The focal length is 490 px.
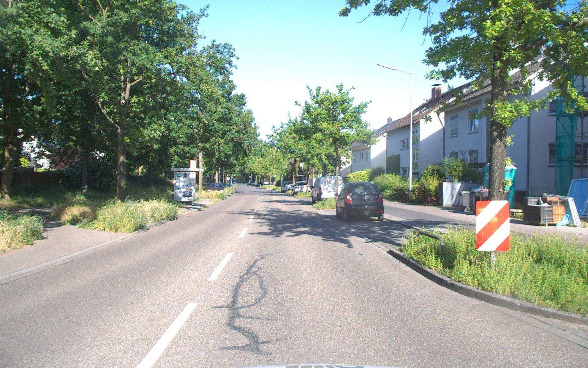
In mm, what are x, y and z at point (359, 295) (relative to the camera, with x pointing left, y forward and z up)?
(-856, 6913, -1523)

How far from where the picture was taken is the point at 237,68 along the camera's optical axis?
2099cm

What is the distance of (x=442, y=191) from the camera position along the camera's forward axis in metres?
28.1

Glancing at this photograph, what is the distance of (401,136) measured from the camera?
5390cm

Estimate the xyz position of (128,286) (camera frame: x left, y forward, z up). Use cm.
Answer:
(255, 743, -150)

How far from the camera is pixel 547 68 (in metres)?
10.9

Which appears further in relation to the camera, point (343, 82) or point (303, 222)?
point (343, 82)

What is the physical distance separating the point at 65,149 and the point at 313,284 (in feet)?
131

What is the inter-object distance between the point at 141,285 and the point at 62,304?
50.6 inches

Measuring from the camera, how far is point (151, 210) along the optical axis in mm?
19089

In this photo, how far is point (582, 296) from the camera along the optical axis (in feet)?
19.9

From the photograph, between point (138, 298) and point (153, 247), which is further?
point (153, 247)

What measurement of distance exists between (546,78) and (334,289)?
735cm

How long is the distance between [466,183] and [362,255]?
1929 cm

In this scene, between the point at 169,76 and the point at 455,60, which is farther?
the point at 169,76

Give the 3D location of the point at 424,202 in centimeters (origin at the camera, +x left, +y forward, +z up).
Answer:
(-779, 3072, -125)

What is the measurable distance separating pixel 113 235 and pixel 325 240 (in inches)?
247

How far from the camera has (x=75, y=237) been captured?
13.8 meters

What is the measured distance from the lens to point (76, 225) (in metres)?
17.4

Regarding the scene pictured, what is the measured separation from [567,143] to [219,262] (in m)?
19.4

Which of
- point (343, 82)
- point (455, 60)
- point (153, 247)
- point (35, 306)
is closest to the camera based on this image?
point (35, 306)

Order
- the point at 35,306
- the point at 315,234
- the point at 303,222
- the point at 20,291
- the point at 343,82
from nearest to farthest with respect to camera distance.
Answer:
1. the point at 35,306
2. the point at 20,291
3. the point at 315,234
4. the point at 303,222
5. the point at 343,82

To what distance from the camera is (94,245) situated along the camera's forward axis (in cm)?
1236
